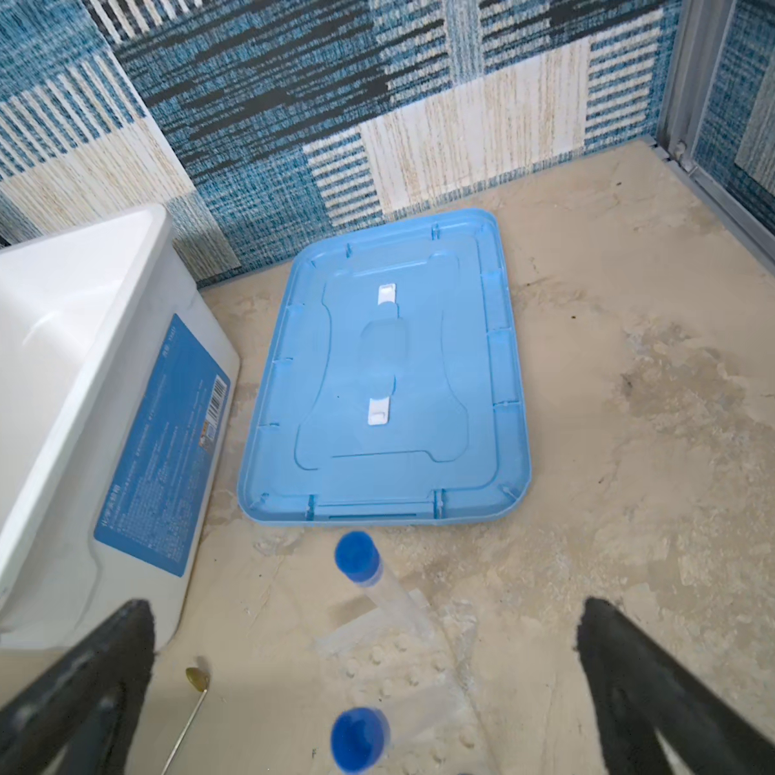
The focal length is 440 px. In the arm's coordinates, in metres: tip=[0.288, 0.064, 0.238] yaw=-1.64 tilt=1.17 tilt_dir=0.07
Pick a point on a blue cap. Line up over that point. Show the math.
Blue cap: pixel (358, 733)
Spot straight below the gripper: (476, 710)
Gap right in the picture ≈ -0.022 m
Gap up in the picture ≈ -0.015 m
Picture right, in the arm's axes = (cos(yaw), sin(yaw)) = (cos(-1.64), sin(-1.64)) = (-0.069, -0.998)
Picture up, in the arm's axes = (-sin(yaw), cos(yaw)) = (0.998, -0.069)
Move = gap right × picture right + gap up × picture up = -0.022 × (-0.069, -0.998) + (-0.015) × (0.998, -0.069) = (-0.013, 0.023) m
Goal = tip + move = (0.288, 0.064) + (-0.013, 0.023) = (0.275, 0.087) m
Length of the move = √((-0.013)² + 0.023²) = 0.026 m
Lined up before the move (within 0.02 m)? 0.026 ≥ 0.02, so no
